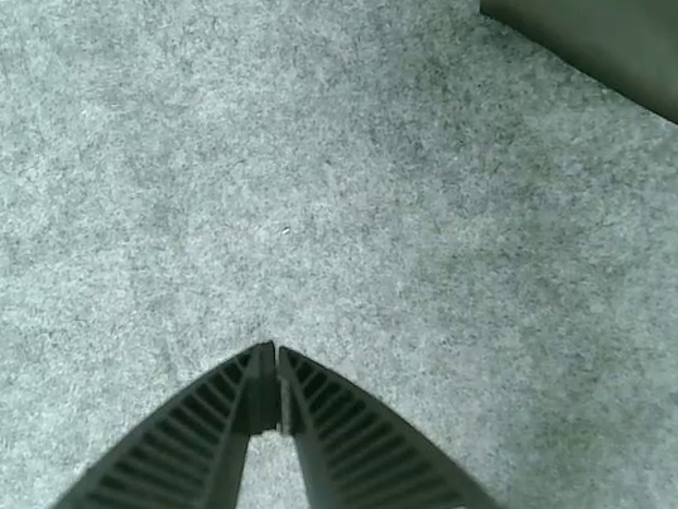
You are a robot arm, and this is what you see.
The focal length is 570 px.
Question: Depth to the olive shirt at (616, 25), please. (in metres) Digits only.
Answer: 0.232

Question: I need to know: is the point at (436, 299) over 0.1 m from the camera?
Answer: yep

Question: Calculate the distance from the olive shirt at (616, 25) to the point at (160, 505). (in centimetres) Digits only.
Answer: 23.9

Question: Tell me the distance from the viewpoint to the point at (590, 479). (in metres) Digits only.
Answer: 0.258

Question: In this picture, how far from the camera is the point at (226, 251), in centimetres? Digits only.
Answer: 25.1

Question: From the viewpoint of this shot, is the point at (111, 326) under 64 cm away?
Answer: yep

